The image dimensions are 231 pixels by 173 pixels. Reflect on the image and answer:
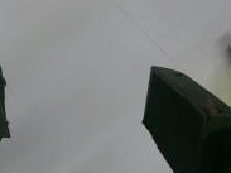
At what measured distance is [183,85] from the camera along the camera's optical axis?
0.323 ft

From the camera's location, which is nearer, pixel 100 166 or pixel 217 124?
pixel 217 124

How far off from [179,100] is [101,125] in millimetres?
117

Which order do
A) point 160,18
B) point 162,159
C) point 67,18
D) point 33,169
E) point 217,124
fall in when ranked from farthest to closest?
point 160,18 > point 67,18 > point 162,159 > point 33,169 > point 217,124

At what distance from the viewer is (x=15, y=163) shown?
17.5 cm

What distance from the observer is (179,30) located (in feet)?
0.845

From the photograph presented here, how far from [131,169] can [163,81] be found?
0.375ft

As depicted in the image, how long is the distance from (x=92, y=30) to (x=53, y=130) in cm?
9.1

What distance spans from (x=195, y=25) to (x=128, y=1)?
63 mm

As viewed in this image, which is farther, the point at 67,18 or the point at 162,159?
the point at 67,18

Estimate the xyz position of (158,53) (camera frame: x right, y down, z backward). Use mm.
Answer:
(34, -27, -242)

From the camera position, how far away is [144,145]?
208mm

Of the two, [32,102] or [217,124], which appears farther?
[32,102]

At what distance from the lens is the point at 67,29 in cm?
22.5

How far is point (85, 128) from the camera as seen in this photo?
0.654 ft

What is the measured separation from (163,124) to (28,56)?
0.455ft

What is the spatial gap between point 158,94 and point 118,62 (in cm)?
12.6

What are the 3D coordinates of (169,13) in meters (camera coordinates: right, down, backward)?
(0.046, -0.065, -0.262)

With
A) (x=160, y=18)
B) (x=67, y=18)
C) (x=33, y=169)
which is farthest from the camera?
(x=160, y=18)

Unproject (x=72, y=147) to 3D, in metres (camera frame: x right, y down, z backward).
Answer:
(-0.031, 0.043, -0.191)

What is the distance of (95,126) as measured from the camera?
0.202m

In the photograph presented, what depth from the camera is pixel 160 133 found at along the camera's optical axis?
0.103 meters

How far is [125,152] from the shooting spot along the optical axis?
0.202 metres
